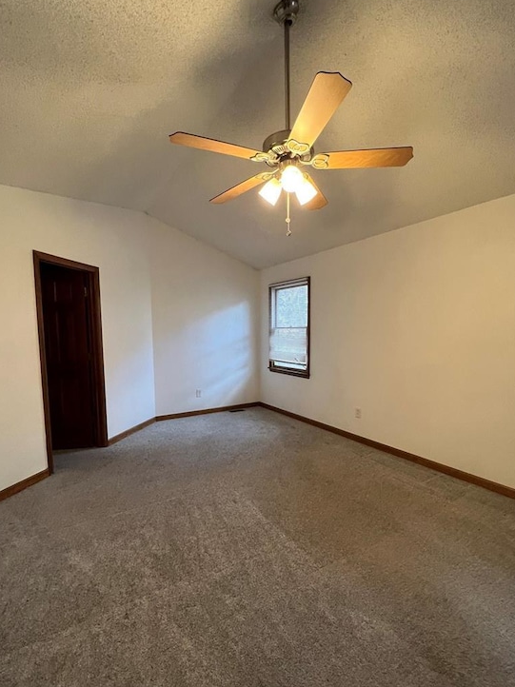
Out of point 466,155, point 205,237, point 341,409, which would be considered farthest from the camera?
point 205,237

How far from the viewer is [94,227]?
3.70m

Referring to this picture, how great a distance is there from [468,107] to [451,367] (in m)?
1.90

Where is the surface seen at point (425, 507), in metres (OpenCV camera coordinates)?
(1.26, 1.23, 2.47)

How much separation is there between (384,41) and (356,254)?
217 centimetres

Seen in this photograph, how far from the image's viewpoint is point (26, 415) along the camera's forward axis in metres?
2.84

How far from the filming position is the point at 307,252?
4.51 meters

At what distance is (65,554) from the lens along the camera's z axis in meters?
1.96

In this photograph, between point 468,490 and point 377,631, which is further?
point 468,490

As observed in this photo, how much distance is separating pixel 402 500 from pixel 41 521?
2.65 meters

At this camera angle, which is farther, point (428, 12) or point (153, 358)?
point (153, 358)

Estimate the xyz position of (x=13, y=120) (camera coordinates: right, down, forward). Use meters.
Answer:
(-1.54, -1.40, 2.22)

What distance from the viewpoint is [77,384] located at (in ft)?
12.7

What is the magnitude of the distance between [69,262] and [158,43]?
212 cm

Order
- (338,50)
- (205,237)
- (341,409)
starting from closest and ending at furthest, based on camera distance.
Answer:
1. (338,50)
2. (341,409)
3. (205,237)

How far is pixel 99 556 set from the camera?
6.37 ft

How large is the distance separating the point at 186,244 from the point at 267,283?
1.37 meters

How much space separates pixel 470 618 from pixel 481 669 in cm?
25

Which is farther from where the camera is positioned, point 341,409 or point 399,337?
point 341,409

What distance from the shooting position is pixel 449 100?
6.78 feet

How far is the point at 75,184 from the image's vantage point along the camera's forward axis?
3141 millimetres

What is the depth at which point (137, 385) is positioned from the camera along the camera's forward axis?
442cm

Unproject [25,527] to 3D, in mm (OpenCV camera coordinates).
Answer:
(-1584, 1262, 2234)
